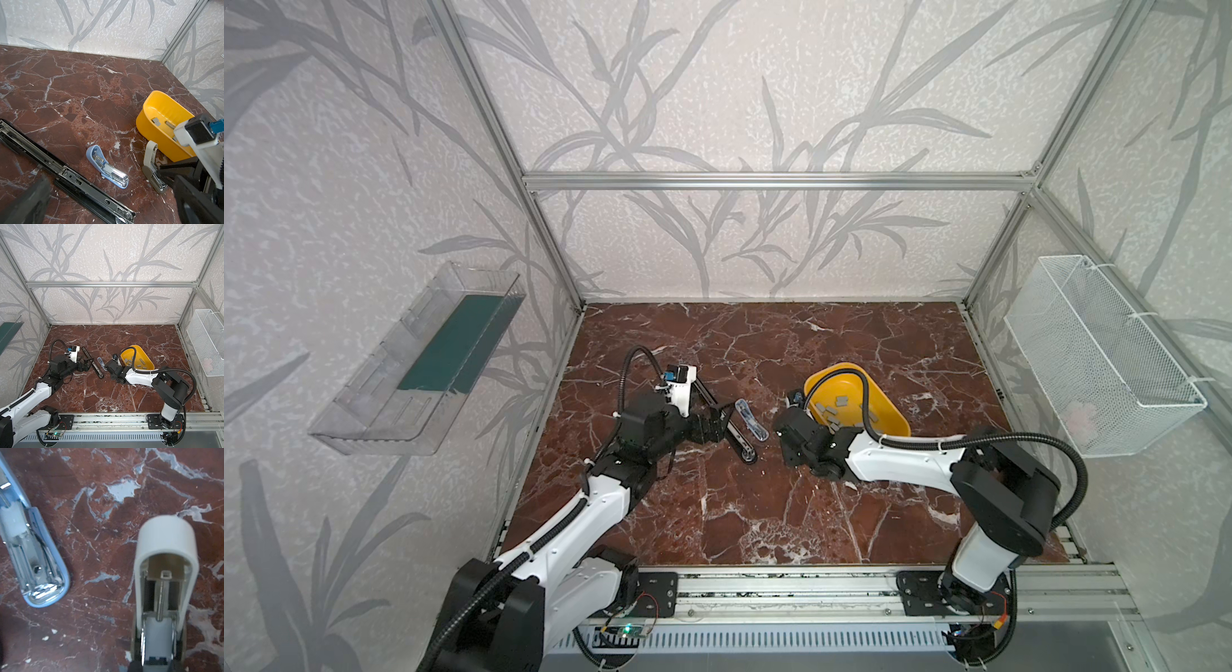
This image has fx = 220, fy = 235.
Input: Estimate the distance from the camera to the spot at 5,520. Measure in cm. Number only.
Output: 14.2
Input: I'm wondering how far the spot at 8,663 is from the spot at 67,660. Measure in cm. Number only.
Output: 3.4
Input: Is the spot at 204,458 less than 6.9 centimeters away from where the picture was taken?
Output: no
Input: depth of the spot at 9,584
Measure in cm. Number only.
Output: 15.3
Input: Compute the depth of the spot at 8,663 in camera coordinates. Measure in cm. Number only.
Output: 14.5
Input: I'd like the distance from the camera to the spot at 65,610. Measure in cm. Number only.
Output: 14.2
Input: At what distance from the camera does the spot at 67,660 appear, in cm? Number only.
Output: 13.8
